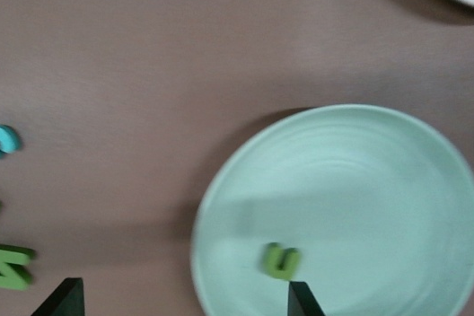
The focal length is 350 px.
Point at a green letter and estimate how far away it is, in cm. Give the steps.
Pixel: (281, 260)
Opposite edges: (262, 256), (298, 267)
Apparent span = √((298 − 262)² + (267 − 256)²) = 38 px
Physical span ≈ 2.6 cm
Depth = focal length × physical span / apparent span = 350 × 2.6 / 38 = 23.9 cm
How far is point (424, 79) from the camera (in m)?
0.239
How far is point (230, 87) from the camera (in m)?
0.236
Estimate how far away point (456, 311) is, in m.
0.242
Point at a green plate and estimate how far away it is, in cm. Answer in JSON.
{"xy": [421, 207], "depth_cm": 24.6}
